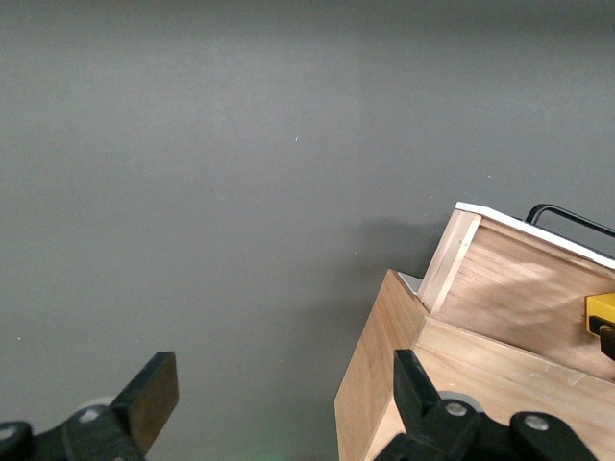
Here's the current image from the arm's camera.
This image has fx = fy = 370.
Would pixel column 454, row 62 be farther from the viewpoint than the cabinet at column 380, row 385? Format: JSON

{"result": true}

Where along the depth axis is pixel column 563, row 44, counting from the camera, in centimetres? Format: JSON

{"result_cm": 54.3}

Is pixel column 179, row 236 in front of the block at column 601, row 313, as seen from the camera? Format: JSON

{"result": false}

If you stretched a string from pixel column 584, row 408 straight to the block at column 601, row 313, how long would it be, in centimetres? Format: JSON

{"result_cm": 10.9}

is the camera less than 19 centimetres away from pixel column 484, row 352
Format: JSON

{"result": false}

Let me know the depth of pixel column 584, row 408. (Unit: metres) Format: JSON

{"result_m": 0.415}

